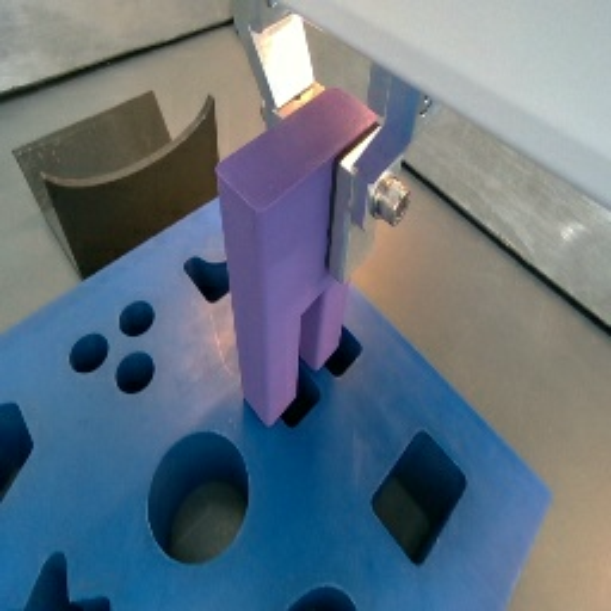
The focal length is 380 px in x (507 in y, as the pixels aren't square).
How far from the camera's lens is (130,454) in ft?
0.54

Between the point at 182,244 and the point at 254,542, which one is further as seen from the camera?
the point at 182,244

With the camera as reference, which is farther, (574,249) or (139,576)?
(574,249)

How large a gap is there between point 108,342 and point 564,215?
0.35m

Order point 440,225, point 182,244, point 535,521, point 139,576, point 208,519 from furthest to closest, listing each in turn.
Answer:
point 440,225 > point 182,244 > point 208,519 > point 535,521 > point 139,576

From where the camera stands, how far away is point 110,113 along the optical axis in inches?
12.60

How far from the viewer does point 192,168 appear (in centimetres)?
28.3

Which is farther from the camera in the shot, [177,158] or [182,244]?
[177,158]

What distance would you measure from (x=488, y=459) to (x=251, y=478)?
0.372 feet

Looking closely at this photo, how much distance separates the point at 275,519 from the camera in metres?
0.16

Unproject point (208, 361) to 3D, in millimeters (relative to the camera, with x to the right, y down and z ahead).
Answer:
(-46, 21, 192)

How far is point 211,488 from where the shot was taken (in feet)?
0.67

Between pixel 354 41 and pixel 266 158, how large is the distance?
0.04m

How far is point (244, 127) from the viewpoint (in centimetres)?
38.5

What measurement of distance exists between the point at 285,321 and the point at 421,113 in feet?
0.23

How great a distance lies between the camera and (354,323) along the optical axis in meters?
0.21

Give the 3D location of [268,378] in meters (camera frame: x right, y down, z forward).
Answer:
(-0.012, 0.022, 0.154)

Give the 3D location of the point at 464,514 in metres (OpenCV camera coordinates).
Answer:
(0.074, 0.069, 0.166)

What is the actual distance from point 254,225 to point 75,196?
0.18m

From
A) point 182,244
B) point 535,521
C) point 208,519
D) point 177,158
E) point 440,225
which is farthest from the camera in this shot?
point 440,225

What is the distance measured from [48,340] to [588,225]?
38.4cm

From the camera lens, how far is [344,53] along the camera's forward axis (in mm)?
403

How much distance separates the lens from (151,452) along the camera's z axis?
0.17 meters
